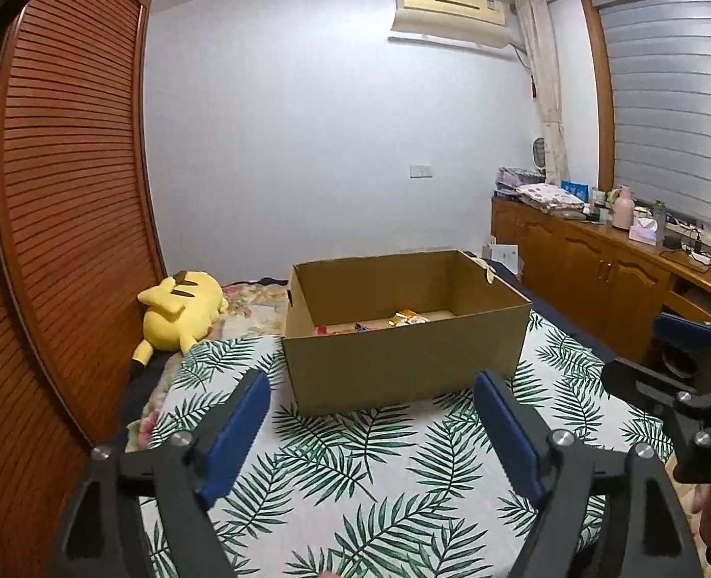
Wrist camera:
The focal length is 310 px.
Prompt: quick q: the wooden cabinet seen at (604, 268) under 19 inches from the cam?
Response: nope

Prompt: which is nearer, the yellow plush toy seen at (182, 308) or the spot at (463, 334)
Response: the spot at (463, 334)

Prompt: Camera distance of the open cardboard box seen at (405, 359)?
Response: 14 inches

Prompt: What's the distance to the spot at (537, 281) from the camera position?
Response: 72 inches

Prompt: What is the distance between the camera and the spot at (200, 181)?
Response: 73 inches

